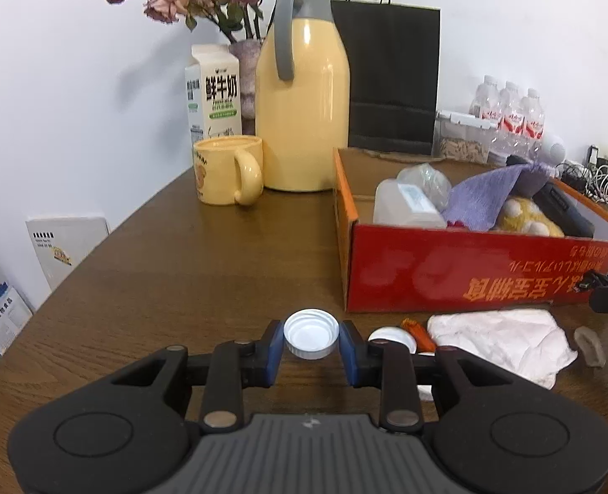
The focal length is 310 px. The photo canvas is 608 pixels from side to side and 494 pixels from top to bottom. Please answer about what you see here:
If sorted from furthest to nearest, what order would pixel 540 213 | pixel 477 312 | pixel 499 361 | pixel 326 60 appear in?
pixel 326 60 > pixel 540 213 > pixel 477 312 > pixel 499 361

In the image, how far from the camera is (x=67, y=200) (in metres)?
0.75

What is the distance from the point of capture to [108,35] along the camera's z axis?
526 mm

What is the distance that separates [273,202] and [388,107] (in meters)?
0.29

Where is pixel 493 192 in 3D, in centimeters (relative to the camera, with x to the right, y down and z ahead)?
(19.9, -5.8, 28.2)

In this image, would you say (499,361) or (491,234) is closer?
(499,361)

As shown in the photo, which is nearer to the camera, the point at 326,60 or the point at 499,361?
the point at 499,361

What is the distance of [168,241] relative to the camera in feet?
1.03

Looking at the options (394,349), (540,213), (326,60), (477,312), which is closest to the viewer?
(394,349)

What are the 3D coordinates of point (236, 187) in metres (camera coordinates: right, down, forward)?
(-0.086, -0.075, 0.385)

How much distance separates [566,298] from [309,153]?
0.36m

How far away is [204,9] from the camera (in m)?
0.40

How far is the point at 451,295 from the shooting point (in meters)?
0.20

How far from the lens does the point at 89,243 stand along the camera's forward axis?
805 millimetres

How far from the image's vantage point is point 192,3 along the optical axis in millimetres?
388

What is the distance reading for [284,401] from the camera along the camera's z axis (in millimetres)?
155

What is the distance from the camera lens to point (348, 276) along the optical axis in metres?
0.20

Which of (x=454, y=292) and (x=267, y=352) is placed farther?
(x=454, y=292)

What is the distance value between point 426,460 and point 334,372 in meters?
0.13

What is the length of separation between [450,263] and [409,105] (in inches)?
16.46

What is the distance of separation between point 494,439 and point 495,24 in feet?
2.63

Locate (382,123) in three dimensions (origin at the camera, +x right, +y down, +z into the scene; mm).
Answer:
(140, -224, 521)

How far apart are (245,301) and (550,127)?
832 mm
